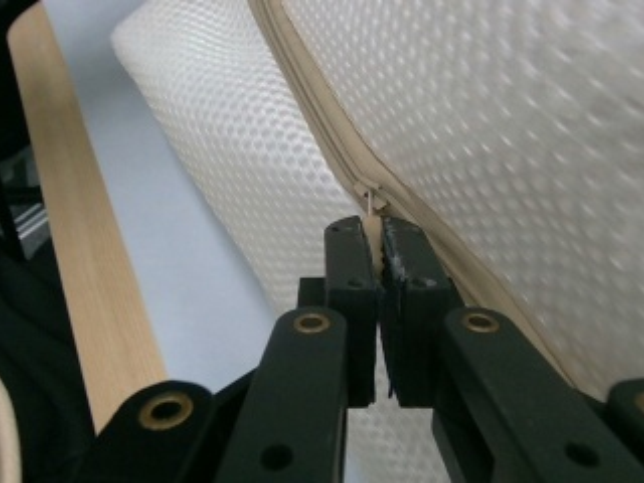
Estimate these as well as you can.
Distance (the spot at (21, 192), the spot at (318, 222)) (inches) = 56.0
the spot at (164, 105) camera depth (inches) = 7.2
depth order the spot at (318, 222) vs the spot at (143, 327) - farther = spot at (143, 327)
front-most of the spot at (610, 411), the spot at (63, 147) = spot at (610, 411)
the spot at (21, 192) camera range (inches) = 50.0
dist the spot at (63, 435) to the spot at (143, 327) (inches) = 2.9
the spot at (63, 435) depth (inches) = 9.3
